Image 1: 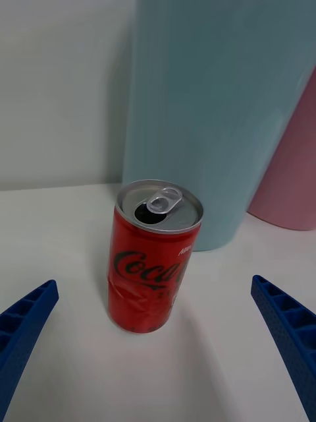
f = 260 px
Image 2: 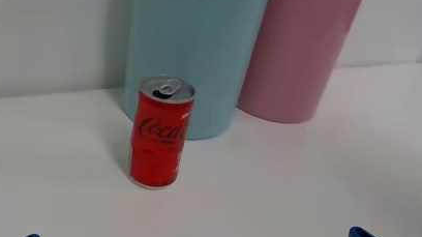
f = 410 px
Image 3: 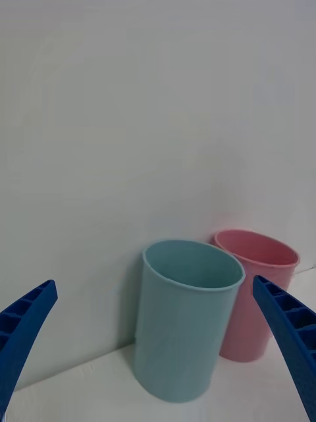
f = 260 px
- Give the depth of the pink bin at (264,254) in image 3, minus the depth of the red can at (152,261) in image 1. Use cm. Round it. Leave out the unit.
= 44
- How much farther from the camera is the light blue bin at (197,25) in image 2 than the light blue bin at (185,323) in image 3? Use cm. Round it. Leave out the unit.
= 6
